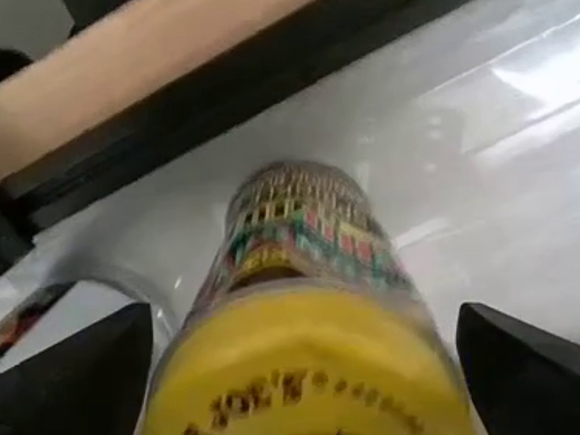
Measured in 3D, the distance from the yellow-lidded jar at (x=299, y=344) to the point at (x=520, y=141) is 0.129 meters.
The yellow-lidded jar at (x=299, y=344) has a depth from the camera of 0.062 meters.
The camera is separated from the point at (x=520, y=141) by 0.162 meters.
The 3D distance between the point at (x=447, y=116) and the point at (x=559, y=409) comes to 0.104 meters.
The camera sees the point at (x=552, y=240) at a depth of 0.171 meters.
The camera is separated from the point at (x=388, y=51) by 0.155 meters.
